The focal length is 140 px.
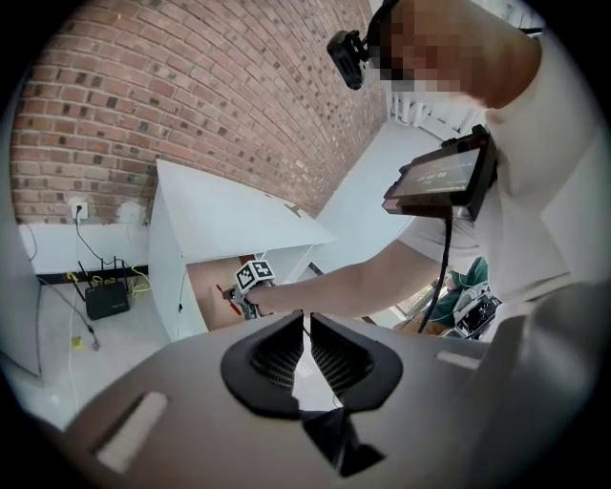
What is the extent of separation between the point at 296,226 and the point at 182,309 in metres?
0.68

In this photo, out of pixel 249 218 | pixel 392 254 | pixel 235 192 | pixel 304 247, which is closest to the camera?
pixel 392 254

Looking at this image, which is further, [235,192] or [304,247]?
[304,247]

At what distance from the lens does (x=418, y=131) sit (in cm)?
146.7

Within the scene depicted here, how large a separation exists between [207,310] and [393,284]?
530 millimetres

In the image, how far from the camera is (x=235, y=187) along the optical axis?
2.482 feet

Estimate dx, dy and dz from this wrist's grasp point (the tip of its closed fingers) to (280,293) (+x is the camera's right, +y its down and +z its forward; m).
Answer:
(-0.065, 0.064, 0.211)

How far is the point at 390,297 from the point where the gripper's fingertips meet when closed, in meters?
0.19

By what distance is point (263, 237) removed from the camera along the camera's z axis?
1.634 ft

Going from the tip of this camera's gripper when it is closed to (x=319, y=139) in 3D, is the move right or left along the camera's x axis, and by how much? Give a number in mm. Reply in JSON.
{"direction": "right", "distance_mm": 120}

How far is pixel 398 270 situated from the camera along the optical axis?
0.709 ft

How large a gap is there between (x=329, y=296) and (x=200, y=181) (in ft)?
2.20

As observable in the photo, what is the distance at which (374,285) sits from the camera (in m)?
0.24

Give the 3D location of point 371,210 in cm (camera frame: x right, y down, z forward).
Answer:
(92.8, -44.6, 187.7)

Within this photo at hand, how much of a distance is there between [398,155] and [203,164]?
2267mm

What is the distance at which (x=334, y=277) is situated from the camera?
28.1cm

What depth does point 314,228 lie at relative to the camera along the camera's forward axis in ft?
3.58

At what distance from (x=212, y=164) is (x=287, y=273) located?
915mm

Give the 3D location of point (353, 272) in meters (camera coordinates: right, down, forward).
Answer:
(0.094, 0.058, 0.267)

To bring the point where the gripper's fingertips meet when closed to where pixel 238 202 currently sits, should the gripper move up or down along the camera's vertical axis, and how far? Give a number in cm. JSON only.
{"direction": "up", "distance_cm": 23.3}

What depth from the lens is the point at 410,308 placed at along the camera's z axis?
1.97m

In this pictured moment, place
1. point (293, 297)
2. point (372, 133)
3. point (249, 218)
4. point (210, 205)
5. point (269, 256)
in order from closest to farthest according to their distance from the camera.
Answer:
point (293, 297) → point (210, 205) → point (249, 218) → point (269, 256) → point (372, 133)

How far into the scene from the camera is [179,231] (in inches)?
10.46

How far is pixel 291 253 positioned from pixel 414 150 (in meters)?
2.19

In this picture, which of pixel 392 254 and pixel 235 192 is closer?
pixel 392 254

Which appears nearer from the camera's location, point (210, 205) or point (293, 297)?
point (293, 297)

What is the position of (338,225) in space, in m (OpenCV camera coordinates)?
(0.494, -0.249, 2.089)
